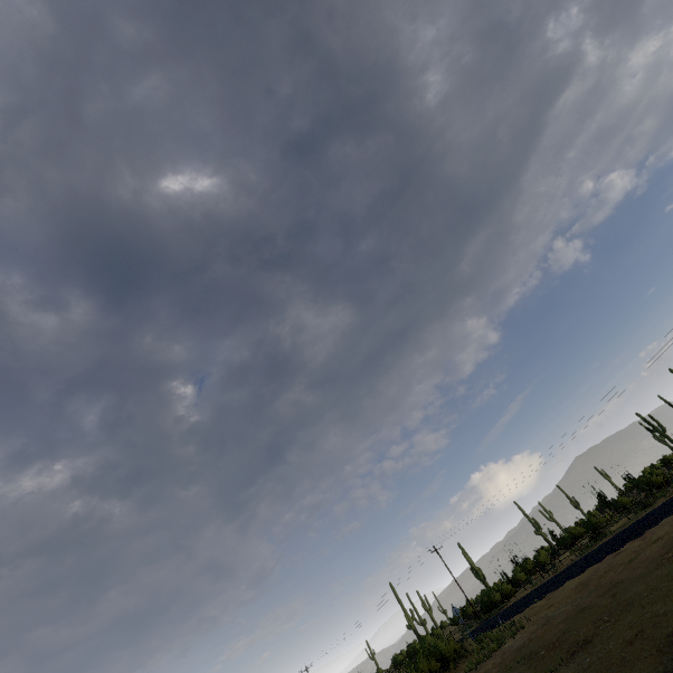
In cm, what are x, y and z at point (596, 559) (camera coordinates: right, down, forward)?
(1672, 1441, 2327)

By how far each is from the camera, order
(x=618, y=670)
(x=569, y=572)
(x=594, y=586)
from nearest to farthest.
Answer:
(x=618, y=670) → (x=594, y=586) → (x=569, y=572)

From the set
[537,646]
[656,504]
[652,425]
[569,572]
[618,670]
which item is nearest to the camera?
[618,670]

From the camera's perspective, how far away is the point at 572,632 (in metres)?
14.0

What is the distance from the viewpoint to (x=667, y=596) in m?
10.9

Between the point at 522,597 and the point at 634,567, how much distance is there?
2156cm

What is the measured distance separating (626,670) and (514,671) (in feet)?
27.6

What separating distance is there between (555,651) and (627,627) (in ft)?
13.4

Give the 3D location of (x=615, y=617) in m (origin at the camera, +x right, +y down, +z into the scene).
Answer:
(9.58, 9.69, 12.41)

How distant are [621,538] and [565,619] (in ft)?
38.5

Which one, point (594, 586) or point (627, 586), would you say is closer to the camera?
point (627, 586)

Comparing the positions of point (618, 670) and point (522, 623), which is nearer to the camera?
point (618, 670)

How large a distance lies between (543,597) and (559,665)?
15144mm

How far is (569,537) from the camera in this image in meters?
45.2

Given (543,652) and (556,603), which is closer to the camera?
(543,652)

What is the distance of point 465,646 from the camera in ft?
76.4

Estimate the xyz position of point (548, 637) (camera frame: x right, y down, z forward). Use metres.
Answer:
(9.24, 13.20, 15.72)

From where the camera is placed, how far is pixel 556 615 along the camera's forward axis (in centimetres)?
1805

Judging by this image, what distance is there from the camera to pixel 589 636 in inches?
490

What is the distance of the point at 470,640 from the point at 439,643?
82.6 inches

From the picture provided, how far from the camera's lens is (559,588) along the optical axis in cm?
2345

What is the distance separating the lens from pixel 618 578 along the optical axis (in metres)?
16.2

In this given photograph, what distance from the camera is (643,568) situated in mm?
15038
